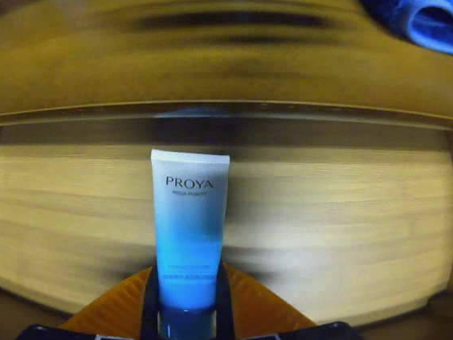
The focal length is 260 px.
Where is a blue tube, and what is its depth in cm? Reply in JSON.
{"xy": [189, 236], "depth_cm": 10.4}
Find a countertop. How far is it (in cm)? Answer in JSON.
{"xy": [168, 59], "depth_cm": 10.0}
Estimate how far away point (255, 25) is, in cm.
10.1
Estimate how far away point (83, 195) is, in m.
0.207
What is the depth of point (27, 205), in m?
0.212
